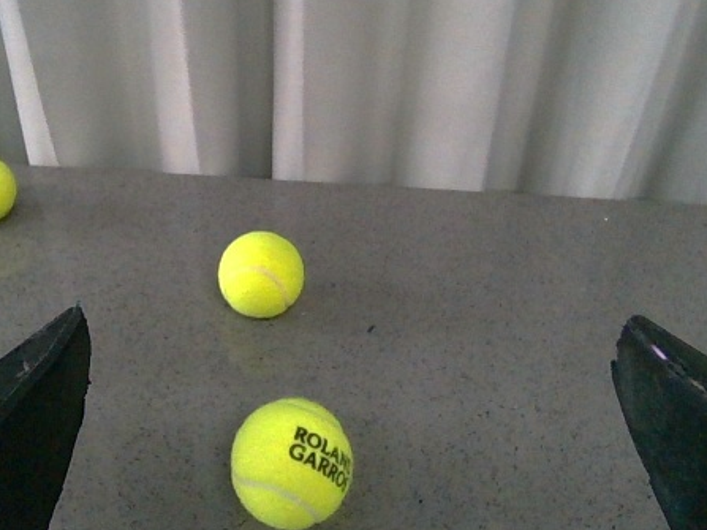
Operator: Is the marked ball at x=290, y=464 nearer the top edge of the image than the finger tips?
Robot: No
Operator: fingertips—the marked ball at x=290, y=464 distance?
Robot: Approx. 10.1in
